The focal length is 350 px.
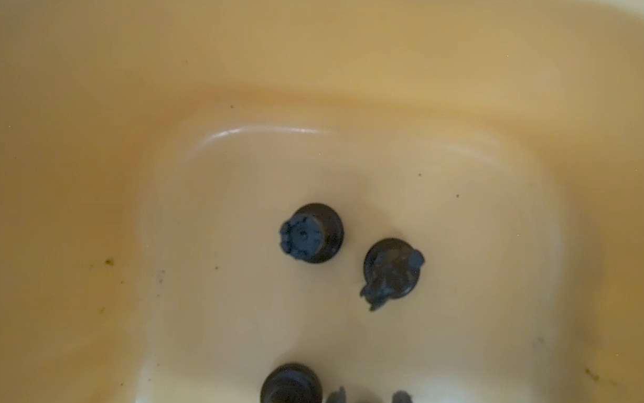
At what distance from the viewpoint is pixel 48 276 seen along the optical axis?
10.0cm

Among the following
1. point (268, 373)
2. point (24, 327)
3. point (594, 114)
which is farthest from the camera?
point (268, 373)

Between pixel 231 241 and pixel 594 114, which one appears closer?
pixel 594 114

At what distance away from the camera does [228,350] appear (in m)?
0.122

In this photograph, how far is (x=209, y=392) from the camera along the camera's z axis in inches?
4.83

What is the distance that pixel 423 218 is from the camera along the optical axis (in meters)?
0.112

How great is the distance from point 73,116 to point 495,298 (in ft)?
0.407

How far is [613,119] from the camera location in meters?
0.067

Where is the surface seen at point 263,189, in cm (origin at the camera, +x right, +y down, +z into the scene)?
(-1.8, -0.4, 12.0)

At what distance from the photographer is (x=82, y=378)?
0.112m

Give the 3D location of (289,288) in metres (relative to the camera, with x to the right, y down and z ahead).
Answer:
(-0.010, 0.027, 0.119)

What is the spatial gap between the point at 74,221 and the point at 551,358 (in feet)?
0.473

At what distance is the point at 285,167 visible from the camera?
0.119m

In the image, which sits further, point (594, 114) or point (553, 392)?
point (553, 392)

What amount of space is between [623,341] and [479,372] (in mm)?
42

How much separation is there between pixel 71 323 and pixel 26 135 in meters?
0.050

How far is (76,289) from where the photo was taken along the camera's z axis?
10.8 centimetres

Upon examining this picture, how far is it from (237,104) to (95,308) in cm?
7.0

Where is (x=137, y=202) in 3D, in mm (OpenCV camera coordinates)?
(-57, 1, 121)

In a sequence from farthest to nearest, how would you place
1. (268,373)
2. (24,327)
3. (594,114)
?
(268,373)
(24,327)
(594,114)

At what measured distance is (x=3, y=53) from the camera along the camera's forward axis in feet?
0.239

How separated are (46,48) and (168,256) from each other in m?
0.066
